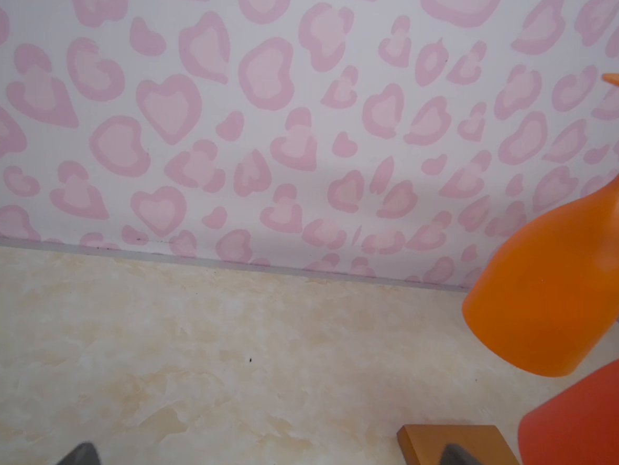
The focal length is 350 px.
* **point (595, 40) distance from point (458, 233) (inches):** 11.0
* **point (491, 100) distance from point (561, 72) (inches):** 3.6
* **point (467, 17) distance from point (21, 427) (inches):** 23.9
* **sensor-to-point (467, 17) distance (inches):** 18.1
